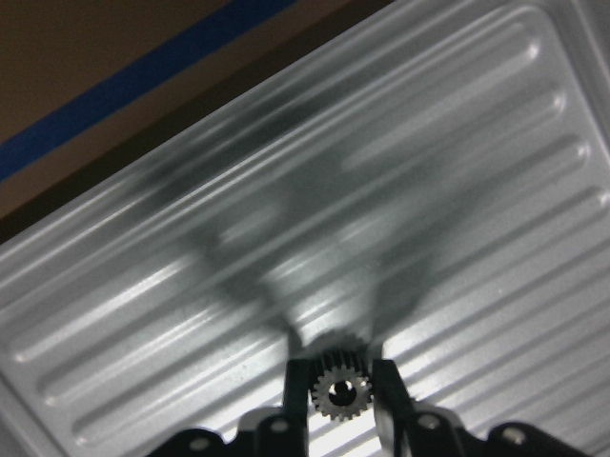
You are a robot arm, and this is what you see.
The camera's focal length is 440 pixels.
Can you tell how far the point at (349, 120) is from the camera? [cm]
14.4 centimetres
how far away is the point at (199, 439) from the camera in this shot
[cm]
10.5 centimetres
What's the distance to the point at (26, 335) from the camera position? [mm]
152 millimetres
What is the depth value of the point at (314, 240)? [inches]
5.9 inches
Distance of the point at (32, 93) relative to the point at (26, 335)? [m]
0.081 metres
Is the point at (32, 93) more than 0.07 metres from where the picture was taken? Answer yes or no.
yes
